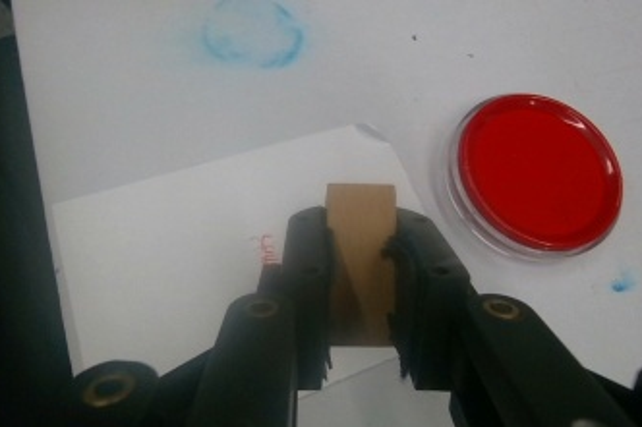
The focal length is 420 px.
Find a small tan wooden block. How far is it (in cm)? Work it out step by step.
Location: (360, 205)
Opposite edges: (361, 184), (361, 344)
Size in the image = 344 - 184 = 160 px
Actual size ≈ 3.6 cm
Distance = focal length · actual size / size in the image = 420 · 3.6 / 160 = 9.4 cm
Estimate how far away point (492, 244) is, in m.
0.184
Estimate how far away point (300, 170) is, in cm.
18.5
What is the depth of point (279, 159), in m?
0.186
